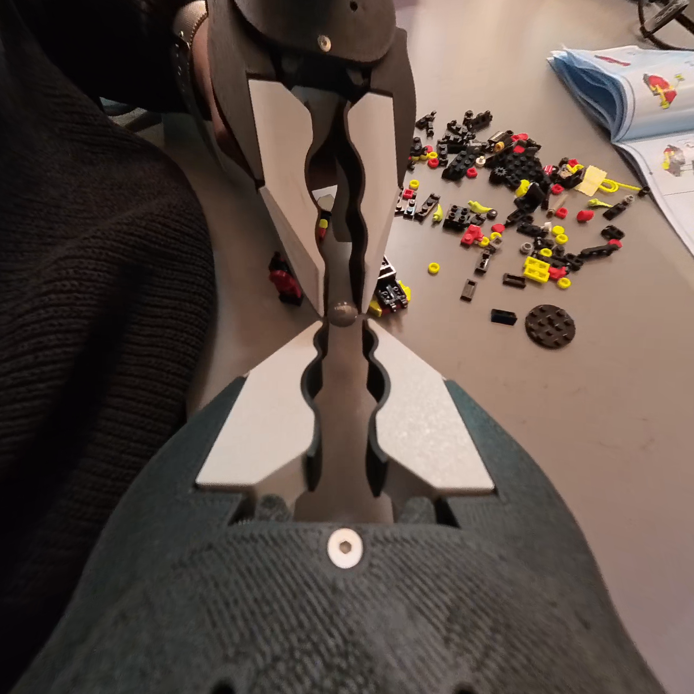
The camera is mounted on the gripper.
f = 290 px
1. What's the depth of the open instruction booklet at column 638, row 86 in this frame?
9.7 inches
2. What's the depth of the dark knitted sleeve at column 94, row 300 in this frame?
5.7 inches
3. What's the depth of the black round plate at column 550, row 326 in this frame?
7.9 inches
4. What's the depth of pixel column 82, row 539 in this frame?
5.3 inches
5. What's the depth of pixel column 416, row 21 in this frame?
13.3 inches
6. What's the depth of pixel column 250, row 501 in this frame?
2.5 inches
